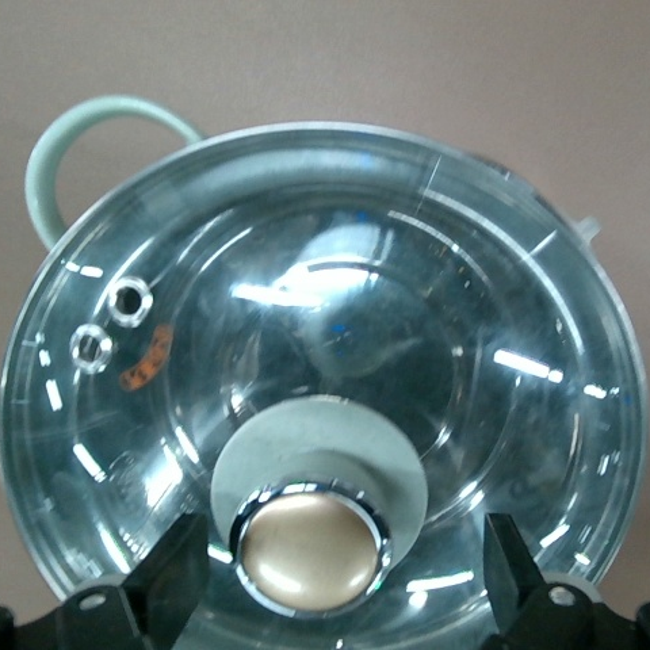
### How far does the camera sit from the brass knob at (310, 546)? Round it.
6 in

